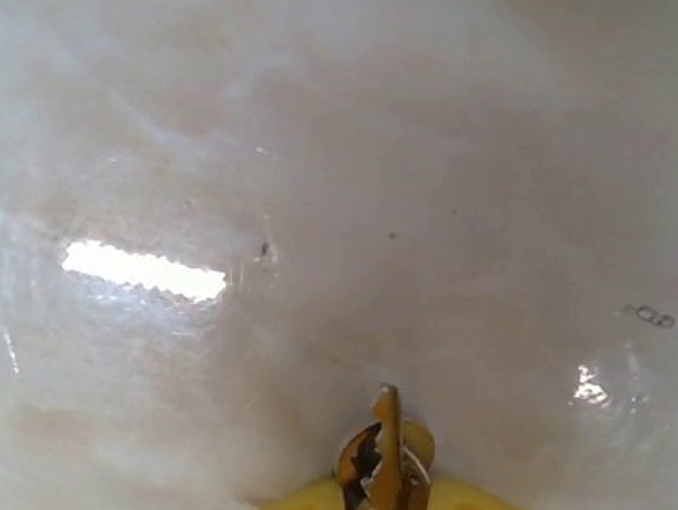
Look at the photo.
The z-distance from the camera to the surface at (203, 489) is 9.3 cm.
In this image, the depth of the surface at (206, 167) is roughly 7.9 cm.
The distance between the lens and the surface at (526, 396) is 8.4 cm.
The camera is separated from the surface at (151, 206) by 8.1 cm.
